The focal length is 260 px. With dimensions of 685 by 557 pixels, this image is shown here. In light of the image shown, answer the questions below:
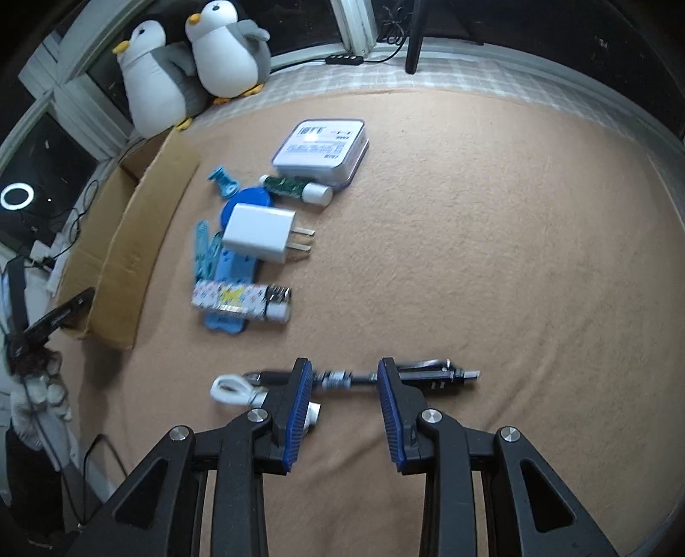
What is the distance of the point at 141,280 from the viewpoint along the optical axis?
0.21m

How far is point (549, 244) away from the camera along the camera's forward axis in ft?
0.49

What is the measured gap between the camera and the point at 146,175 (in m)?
0.19

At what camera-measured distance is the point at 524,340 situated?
0.14 meters

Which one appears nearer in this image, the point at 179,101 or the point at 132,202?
the point at 132,202

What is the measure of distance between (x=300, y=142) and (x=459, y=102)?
0.616 ft

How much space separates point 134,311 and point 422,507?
11.57 inches

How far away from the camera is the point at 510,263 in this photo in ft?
0.50

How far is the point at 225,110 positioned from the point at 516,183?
0.44 m

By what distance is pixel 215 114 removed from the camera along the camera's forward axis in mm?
336

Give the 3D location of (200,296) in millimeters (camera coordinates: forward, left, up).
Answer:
(178, 108, 0)

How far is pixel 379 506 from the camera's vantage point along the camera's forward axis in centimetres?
12.3

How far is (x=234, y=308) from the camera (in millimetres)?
170

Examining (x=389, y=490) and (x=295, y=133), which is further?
(x=295, y=133)

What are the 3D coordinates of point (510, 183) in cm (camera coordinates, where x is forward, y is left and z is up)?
(17.2, -13.7, 9.4)

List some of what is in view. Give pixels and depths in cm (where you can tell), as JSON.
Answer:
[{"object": "black stand leg", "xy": [415, 34]}, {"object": "white USB stick", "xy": [240, 390], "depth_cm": 15.6}, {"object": "patterned lighter", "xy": [240, 300], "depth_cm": 17.1}, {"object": "white tin", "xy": [321, 148], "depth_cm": 19.2}, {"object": "black pen", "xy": [407, 377]}, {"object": "white charger", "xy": [261, 233], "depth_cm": 17.1}]

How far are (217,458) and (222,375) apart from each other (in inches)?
4.49

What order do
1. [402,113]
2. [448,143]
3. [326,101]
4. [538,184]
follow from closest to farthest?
[538,184] → [448,143] → [402,113] → [326,101]
